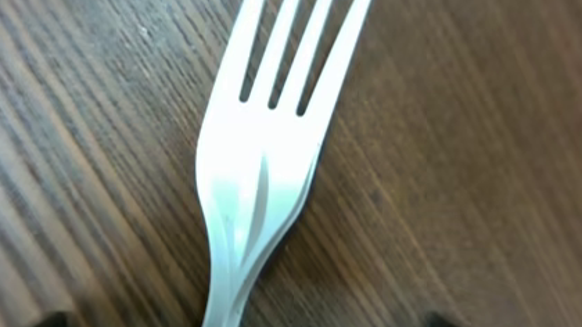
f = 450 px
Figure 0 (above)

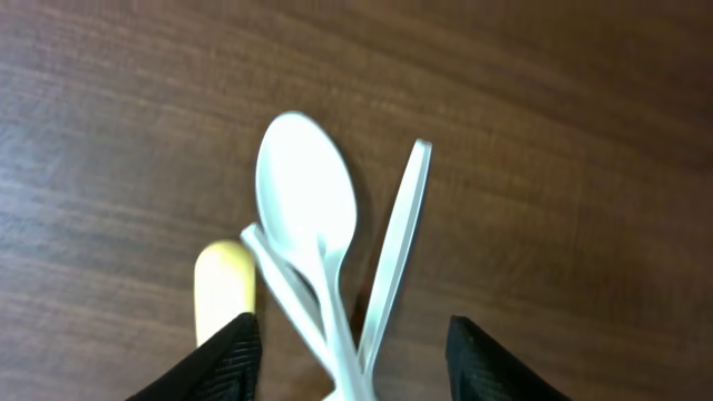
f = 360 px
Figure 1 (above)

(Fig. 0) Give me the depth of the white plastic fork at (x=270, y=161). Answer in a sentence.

By my estimate, the white plastic fork at (x=270, y=161) is 104mm from the camera.

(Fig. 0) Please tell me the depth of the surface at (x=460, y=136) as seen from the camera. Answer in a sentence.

The range from the camera to the surface at (x=460, y=136) is 114mm.

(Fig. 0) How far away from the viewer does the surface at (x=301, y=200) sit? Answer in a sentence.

The picture puts the surface at (x=301, y=200) at a depth of 106mm.

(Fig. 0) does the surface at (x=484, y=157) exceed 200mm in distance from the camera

No.

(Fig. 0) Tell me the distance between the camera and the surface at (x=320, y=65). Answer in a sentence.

Along the camera's viewing axis, the surface at (x=320, y=65) is 105mm out.

